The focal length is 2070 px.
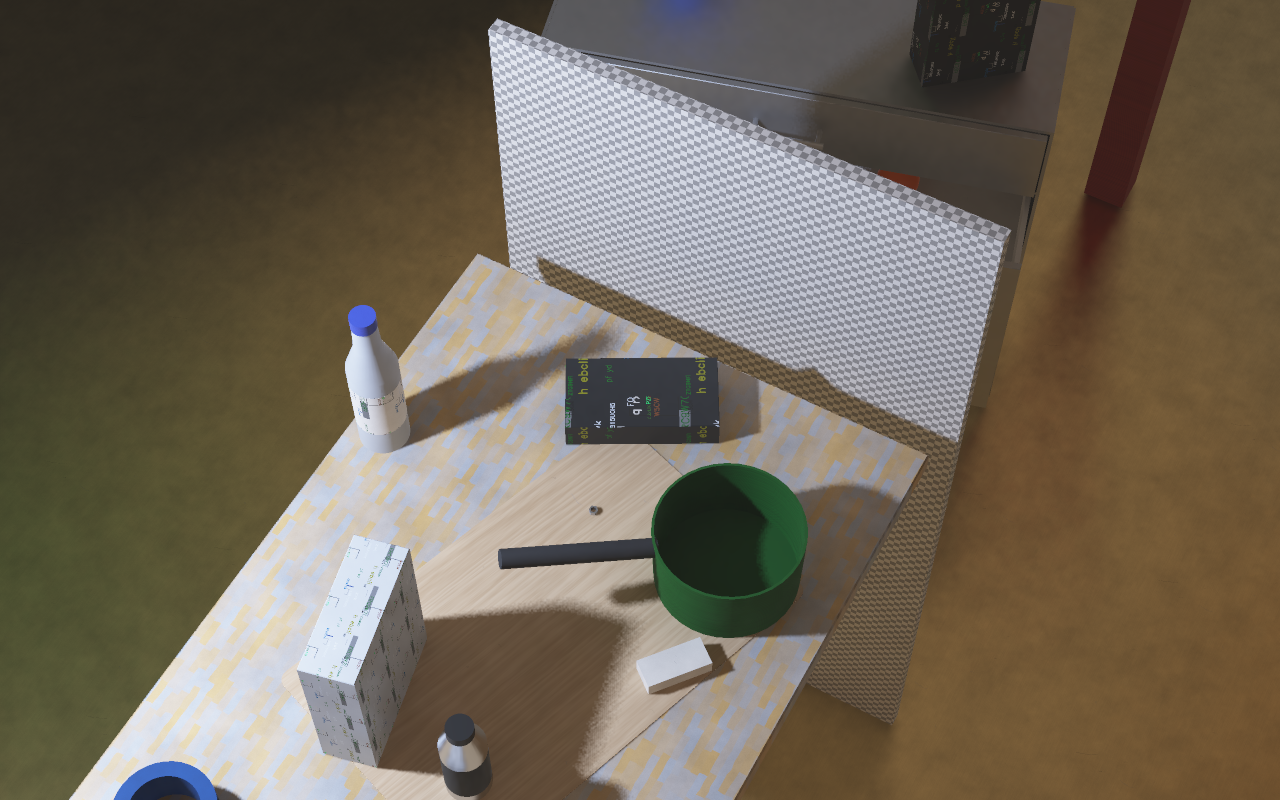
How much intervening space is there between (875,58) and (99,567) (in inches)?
58.00

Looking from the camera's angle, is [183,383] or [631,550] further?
[183,383]

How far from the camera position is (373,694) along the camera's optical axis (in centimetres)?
210.8

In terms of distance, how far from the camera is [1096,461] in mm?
3450

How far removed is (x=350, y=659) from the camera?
2.043 m

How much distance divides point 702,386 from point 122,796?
0.792 meters

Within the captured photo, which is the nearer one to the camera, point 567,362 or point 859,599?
point 567,362

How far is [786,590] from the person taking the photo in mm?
2239

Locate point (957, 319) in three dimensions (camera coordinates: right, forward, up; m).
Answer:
(0.356, 2.324, 0.090)

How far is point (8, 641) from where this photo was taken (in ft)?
10.741

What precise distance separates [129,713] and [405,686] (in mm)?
1123

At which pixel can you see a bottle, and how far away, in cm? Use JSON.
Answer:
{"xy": [375, 385], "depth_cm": 229.7}

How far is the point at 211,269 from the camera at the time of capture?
3678 mm

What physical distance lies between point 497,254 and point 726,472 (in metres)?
1.475

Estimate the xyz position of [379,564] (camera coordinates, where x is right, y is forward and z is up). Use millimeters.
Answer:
(-264, 2102, -167)

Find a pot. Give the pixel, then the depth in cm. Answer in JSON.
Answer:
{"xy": [709, 550], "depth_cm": 233.4}

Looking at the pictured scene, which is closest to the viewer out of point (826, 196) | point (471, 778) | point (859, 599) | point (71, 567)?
point (471, 778)

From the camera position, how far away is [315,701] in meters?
2.091

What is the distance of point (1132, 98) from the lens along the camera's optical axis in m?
3.523
